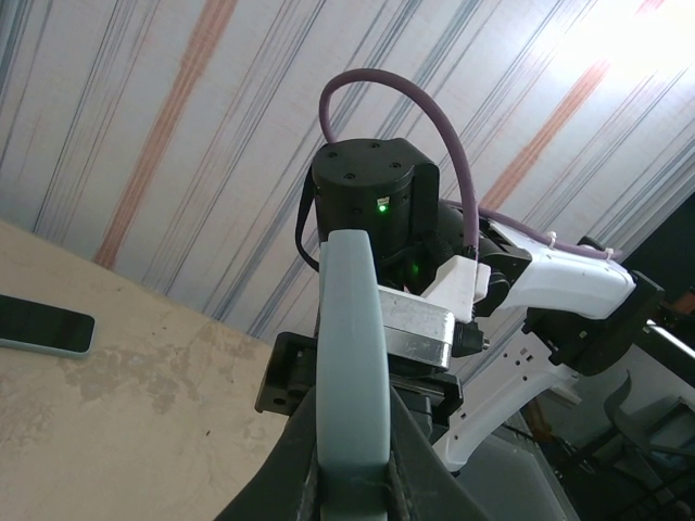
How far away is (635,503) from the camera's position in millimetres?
2315

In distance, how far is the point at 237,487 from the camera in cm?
50.6

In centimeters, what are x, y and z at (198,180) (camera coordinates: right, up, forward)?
(-23.8, 12.7, 69.4)

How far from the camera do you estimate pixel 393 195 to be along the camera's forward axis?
9.09 inches

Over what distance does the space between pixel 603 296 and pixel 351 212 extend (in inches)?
11.18

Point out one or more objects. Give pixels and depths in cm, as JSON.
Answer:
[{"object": "phone case", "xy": [350, 357], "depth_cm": 7.7}]

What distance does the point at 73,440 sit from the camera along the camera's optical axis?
44.2 centimetres

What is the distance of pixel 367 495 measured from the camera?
0.232 feet

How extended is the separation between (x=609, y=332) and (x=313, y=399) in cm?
43.6

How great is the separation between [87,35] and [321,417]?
719mm

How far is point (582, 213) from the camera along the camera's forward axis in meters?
0.766

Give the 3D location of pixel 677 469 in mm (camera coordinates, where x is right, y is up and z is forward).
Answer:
(1800, -1141, 2263)

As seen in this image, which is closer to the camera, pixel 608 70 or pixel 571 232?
pixel 608 70

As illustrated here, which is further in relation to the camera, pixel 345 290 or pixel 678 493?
pixel 678 493

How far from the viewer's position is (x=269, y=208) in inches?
28.46

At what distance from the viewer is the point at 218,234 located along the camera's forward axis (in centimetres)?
73.7

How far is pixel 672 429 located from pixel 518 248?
2.763 meters

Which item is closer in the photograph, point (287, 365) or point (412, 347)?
point (412, 347)
